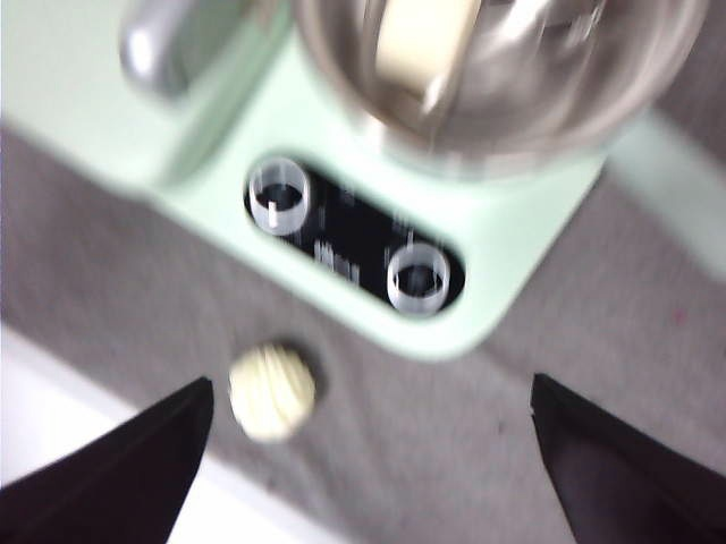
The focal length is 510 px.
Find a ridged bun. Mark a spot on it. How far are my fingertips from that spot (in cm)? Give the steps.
Where the fingertips would meet: pixel (376, 393), depth ≈ 12.3 cm
Ridged bun: pixel (273, 391), depth ≈ 32.3 cm
Ahead = object depth - fingertip depth = 32.3 - 12.3 = 20.0 cm
Right of the fingertips ≈ -6.3 cm
Down from the fingertips ≈ 4.7 cm
Straight-line distance = √(ahead² + right² + down²) = √(20.0² + (-6.3)² + 4.7²) = 21.5 cm
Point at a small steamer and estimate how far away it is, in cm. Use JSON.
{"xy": [499, 68], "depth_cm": 23.6}
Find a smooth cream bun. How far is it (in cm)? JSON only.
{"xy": [422, 34], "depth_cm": 21.4}
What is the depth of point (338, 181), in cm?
28.2
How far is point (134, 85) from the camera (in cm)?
23.9
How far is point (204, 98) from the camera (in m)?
0.257
